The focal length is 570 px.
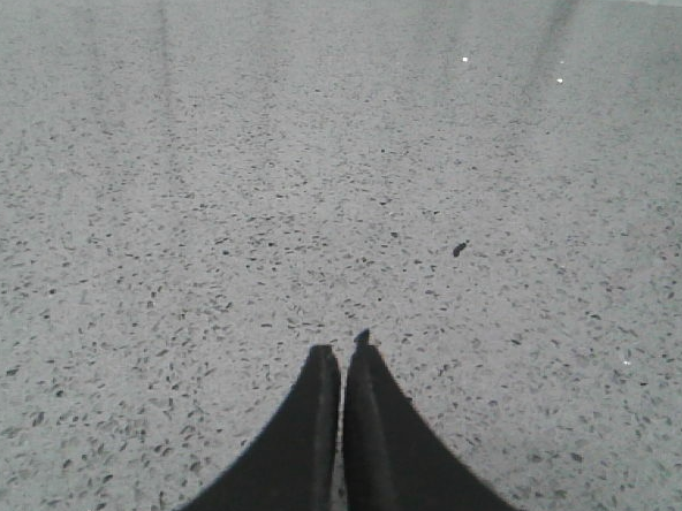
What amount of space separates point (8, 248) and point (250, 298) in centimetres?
9.1

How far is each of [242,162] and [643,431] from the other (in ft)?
0.621

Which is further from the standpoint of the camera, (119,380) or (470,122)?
(470,122)

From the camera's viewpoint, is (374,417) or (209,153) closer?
(374,417)

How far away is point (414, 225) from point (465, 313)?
0.052 metres

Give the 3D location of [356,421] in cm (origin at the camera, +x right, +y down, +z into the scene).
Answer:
(0.3, 2.7, 9.4)

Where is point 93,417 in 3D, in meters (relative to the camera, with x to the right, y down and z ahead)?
(-0.066, 0.043, 0.155)

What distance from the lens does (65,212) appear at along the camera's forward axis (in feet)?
0.738

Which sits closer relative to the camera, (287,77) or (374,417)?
(374,417)

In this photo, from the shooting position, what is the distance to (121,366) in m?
0.168

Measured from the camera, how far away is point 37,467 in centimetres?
14.3

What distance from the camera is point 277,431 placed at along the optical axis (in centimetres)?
8.2

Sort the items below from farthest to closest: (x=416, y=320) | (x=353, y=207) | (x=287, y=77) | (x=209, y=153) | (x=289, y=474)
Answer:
(x=287, y=77)
(x=209, y=153)
(x=353, y=207)
(x=416, y=320)
(x=289, y=474)

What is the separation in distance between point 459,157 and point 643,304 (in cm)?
11.3

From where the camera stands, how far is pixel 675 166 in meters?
0.286

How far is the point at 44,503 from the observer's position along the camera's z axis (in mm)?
137

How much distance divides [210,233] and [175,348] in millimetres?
58

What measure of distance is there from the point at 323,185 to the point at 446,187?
0.056m

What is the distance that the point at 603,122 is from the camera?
323 mm

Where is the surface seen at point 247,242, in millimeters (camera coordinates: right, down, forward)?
(-36, -5, 217)

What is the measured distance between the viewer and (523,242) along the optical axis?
0.228m

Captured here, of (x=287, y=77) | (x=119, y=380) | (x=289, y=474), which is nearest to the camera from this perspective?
(x=289, y=474)

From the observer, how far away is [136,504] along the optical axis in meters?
0.138
